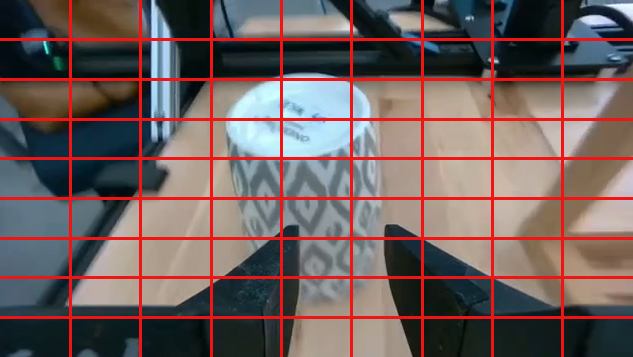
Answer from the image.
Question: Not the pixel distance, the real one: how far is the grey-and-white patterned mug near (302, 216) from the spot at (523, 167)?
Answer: 20.0 centimeters

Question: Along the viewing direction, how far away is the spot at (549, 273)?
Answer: 18.0 centimeters

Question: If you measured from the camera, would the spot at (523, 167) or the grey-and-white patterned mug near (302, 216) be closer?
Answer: the grey-and-white patterned mug near (302, 216)

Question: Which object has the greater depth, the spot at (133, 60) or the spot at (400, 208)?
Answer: the spot at (133, 60)

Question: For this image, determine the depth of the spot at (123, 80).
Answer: 40.0 centimeters

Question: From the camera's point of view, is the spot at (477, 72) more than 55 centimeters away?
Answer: no

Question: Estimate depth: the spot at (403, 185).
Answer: 24.6 centimeters

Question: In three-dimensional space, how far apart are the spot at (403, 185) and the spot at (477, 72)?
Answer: 18.4 centimeters

